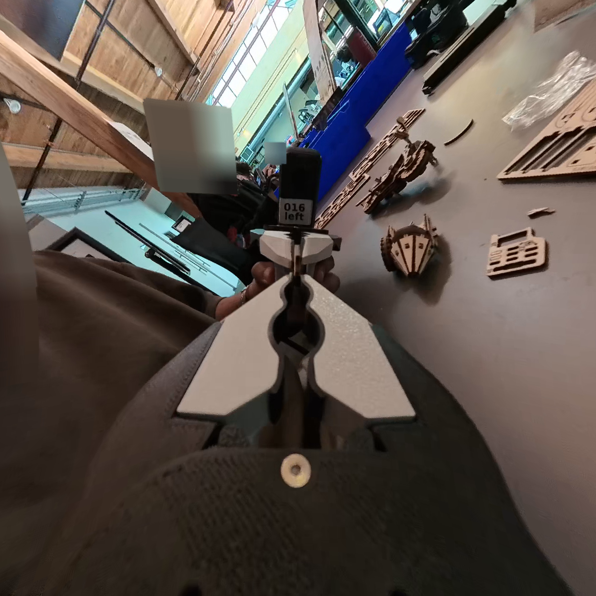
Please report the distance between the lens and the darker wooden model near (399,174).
Close to 29.8 cm.
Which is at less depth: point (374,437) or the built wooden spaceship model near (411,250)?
It's point (374,437).
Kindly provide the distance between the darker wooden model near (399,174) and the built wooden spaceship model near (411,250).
15.1 cm or so.
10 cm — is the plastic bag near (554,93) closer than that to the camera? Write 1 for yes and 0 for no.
0
